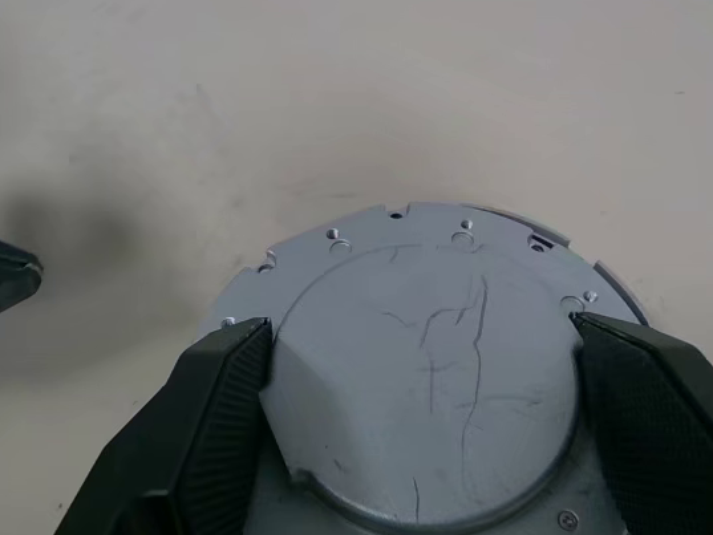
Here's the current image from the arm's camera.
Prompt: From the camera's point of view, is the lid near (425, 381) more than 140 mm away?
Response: No.

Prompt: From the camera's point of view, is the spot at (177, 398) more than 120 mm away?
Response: No.

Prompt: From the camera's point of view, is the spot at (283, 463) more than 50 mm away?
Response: Yes.

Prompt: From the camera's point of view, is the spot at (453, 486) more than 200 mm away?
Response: No.

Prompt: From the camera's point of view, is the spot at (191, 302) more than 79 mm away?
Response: Yes.

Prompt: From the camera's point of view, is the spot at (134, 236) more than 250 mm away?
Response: No.

